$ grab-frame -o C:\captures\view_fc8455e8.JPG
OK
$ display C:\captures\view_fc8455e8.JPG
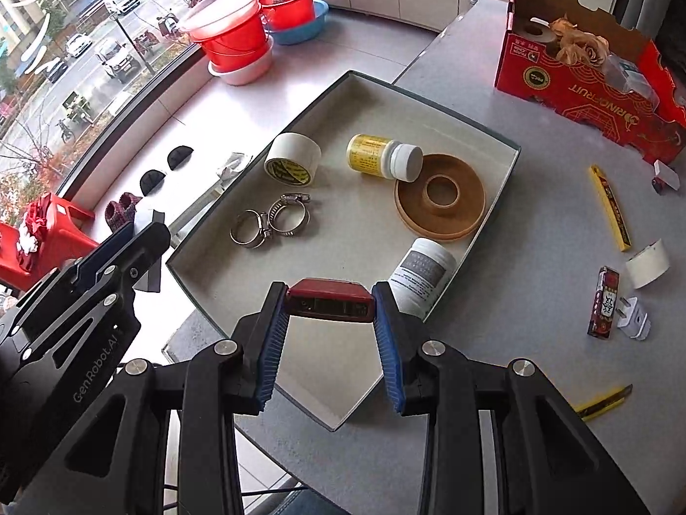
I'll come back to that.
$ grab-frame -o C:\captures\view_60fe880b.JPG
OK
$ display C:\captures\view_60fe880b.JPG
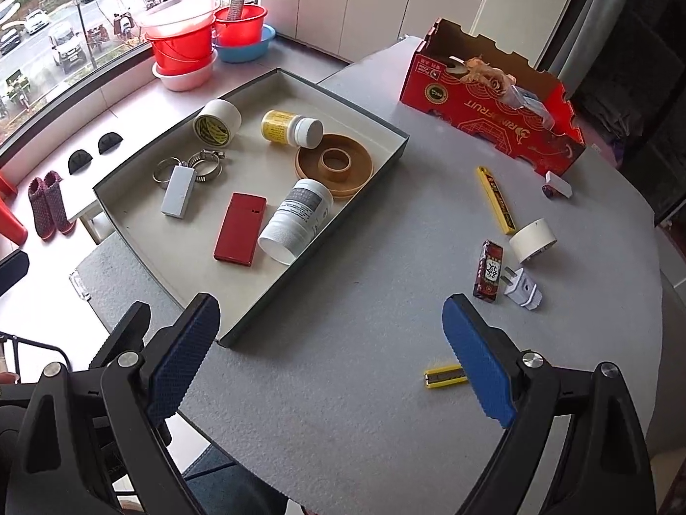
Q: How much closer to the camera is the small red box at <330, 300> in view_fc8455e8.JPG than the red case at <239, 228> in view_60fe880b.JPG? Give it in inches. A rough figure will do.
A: 6
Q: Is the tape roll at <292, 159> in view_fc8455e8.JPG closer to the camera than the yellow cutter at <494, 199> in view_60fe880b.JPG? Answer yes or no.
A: Yes.
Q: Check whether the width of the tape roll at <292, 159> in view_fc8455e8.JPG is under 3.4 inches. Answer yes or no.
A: Yes.
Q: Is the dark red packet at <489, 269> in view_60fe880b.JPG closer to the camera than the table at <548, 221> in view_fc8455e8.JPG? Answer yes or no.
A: No.
